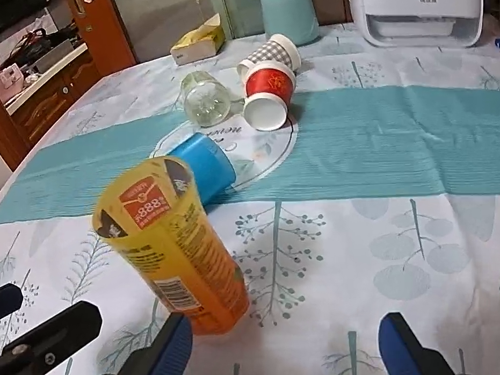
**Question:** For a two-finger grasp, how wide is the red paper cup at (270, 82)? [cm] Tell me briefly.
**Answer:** Around 5.4 cm across.

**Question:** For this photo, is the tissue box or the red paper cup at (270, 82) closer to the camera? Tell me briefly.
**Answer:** The closer one is the red paper cup.

